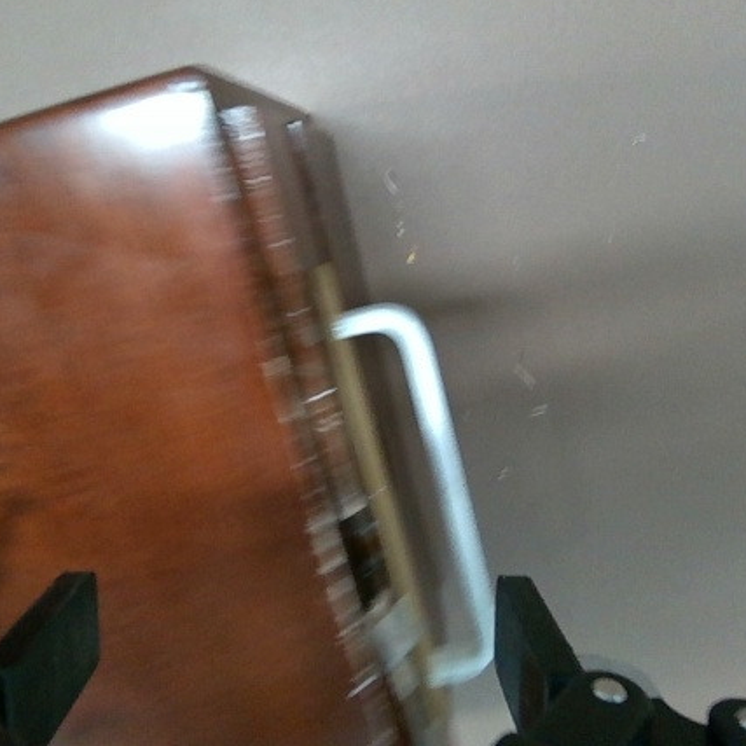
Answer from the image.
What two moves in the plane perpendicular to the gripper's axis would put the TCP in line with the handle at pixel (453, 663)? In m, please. right by 0.059, then down by 0.091
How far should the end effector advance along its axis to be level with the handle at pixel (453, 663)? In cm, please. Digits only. 12.0
